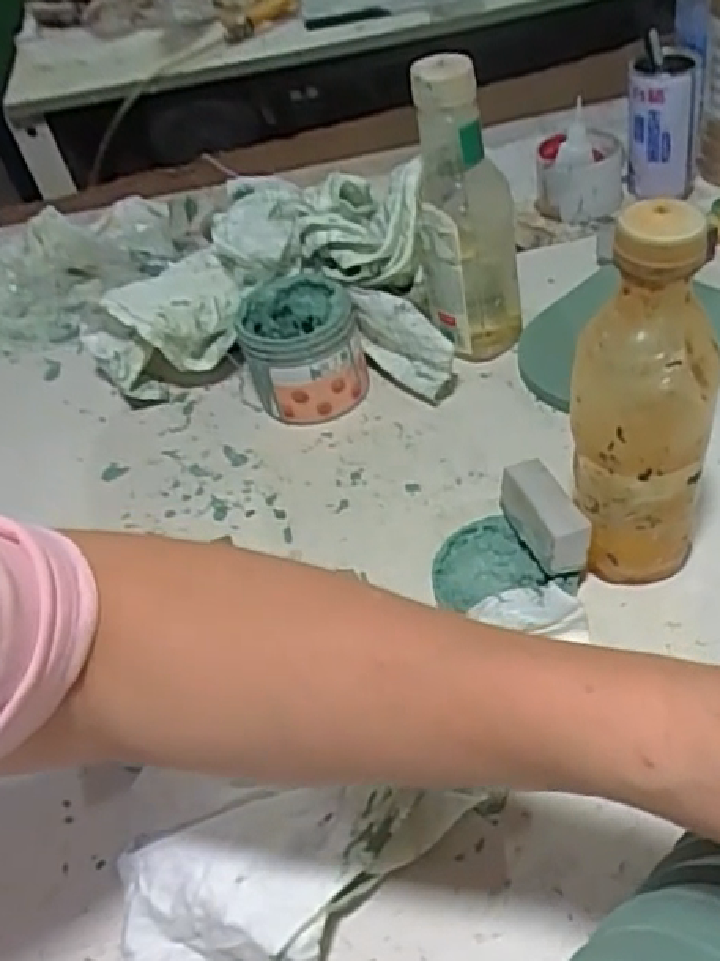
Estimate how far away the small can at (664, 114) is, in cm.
77.0
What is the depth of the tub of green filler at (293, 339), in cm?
63.1
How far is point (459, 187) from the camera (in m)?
0.57
